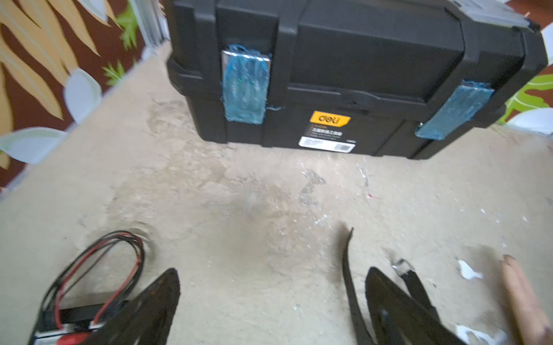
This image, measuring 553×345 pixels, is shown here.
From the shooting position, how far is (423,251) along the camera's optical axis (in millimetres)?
254

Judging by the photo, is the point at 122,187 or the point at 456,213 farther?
the point at 456,213

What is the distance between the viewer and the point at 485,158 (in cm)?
37.1

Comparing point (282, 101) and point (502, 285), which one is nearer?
point (282, 101)

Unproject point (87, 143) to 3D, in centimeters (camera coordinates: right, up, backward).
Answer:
(-25.9, 3.3, -26.8)

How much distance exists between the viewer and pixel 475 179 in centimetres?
33.7

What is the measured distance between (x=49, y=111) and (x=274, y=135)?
34.0 centimetres

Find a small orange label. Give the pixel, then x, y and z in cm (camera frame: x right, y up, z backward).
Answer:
(329, 119), at (7.2, 6.1, -25.3)

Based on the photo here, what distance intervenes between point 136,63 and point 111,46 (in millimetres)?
69

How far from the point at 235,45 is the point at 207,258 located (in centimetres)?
20.7

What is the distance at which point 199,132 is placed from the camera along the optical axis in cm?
28.0

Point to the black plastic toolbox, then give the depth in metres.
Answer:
[374, 59], 0.192 metres

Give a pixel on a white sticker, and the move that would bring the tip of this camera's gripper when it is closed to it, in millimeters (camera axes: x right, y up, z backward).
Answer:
[327, 144], offset (81, 86, -199)

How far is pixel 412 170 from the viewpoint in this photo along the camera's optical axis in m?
0.33

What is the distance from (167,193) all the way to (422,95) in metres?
0.33

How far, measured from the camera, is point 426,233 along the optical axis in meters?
0.27

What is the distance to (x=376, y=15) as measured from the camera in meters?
0.18

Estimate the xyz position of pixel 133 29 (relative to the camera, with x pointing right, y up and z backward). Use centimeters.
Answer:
(-29.3, 27.3, -40.2)

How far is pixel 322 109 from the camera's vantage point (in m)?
0.24
